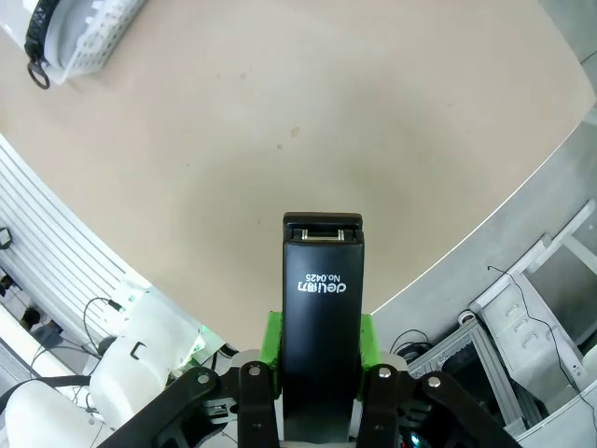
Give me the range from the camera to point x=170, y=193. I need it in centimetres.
39.9cm
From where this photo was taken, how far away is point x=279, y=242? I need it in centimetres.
39.4cm
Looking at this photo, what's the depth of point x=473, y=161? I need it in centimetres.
30.9cm
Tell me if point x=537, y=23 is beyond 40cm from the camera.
no
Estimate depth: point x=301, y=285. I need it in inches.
4.1in
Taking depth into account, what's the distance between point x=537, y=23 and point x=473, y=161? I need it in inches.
6.8in
